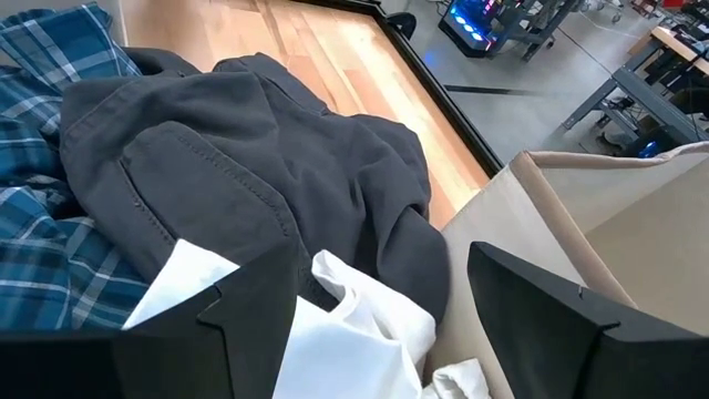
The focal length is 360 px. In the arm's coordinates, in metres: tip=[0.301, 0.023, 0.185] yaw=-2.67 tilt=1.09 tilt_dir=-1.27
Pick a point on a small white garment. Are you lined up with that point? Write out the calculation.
Small white garment: at (358, 345)
Where the gripper would land if lowered vertically: (341, 320)
Error right in the picture: about 0.009 m
Error up in the picture: about -0.007 m
Picture right, in the arm's axes = (cos(yaw), sin(yaw)) = (cos(-2.67), sin(-2.67)) = (-0.891, -0.454)
Picture up, in the arm's axes = (-sin(yaw), cos(yaw)) = (0.454, -0.891)
Move = error right * picture right + error up * picture up = 0.009 * (-0.891, -0.454) + (-0.007) * (0.454, -0.891) = (-0.011, 0.002) m
New position = tip + move = (0.301, 0.023) + (-0.011, 0.002) = (0.290, 0.025) m
Distance to move = sqrt((-0.011)^2 + 0.002^2) = 0.011 m
Lined up (within 0.02 m)? 0.011 < 0.02, so yes
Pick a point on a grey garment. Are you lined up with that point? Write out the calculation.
Grey garment: at (213, 160)
Where the gripper would land if lowered vertically: (341, 320)
Error right in the picture: about -0.070 m
Error up in the picture: about 0.080 m
Picture right, in the arm's axes = (cos(yaw), sin(yaw)) = (cos(-2.67), sin(-2.67)) = (-0.891, -0.454)
Picture up, in the arm's axes = (-sin(yaw), cos(yaw)) = (0.454, -0.891)
Move = error right * picture right + error up * picture up = -0.070 * (-0.891, -0.454) + 0.080 * (0.454, -0.891) = (0.099, -0.039) m
New position = tip + move = (0.301, 0.023) + (0.099, -0.039) = (0.400, -0.016) m
Distance to move = sqrt(0.099^2 + (-0.039)^2) = 0.106 m
Lined up (within 0.02 m)? 0.106 >= 0.02, so no
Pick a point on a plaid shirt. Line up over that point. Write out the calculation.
Plaid shirt: at (72, 287)
Where the gripper would land if lowered vertically: (341, 320)
Error right in the picture: about -0.110 m
Error up in the picture: about 0.011 m
Picture right, in the arm's axes = (cos(yaw), sin(yaw)) = (cos(-2.67), sin(-2.67)) = (-0.891, -0.454)
Picture up, in the arm's axes = (-sin(yaw), cos(yaw)) = (0.454, -0.891)
Move = error right * picture right + error up * picture up = -0.110 * (-0.891, -0.454) + 0.011 * (0.454, -0.891) = (0.103, 0.040) m
New position = tip + move = (0.301, 0.023) + (0.103, 0.040) = (0.404, 0.063) m
Distance to move = sqrt(0.103^2 + 0.040^2) = 0.110 m
Already lined up (within 0.02 m)? 0.110 >= 0.02, so no
